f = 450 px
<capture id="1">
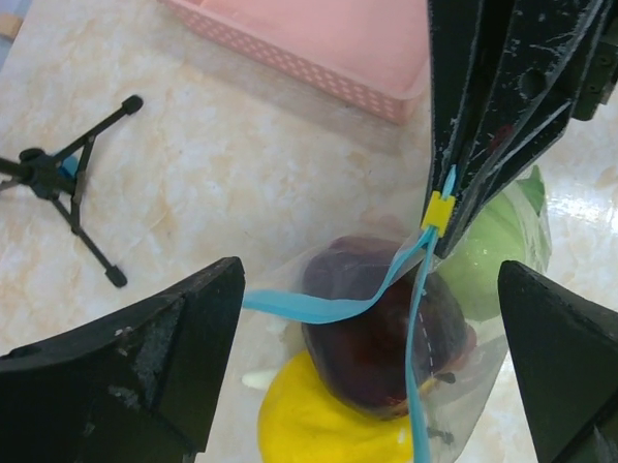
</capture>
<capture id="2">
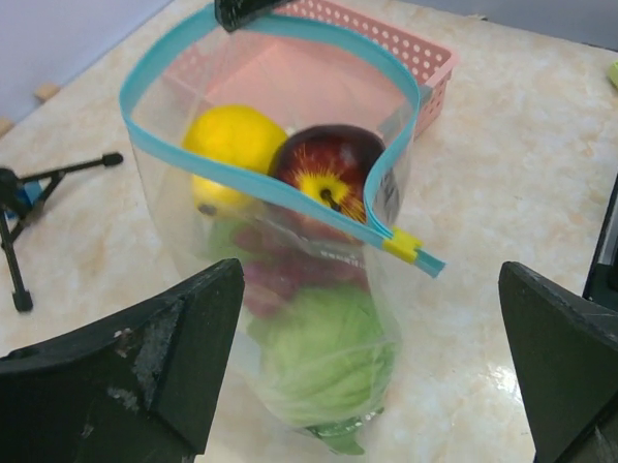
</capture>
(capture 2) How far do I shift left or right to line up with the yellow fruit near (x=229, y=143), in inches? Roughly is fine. 3 left
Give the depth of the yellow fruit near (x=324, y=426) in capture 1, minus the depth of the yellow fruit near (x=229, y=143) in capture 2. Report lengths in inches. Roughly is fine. -2
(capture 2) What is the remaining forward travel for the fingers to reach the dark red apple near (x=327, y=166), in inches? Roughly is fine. 3
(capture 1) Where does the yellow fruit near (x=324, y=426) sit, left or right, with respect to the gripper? left
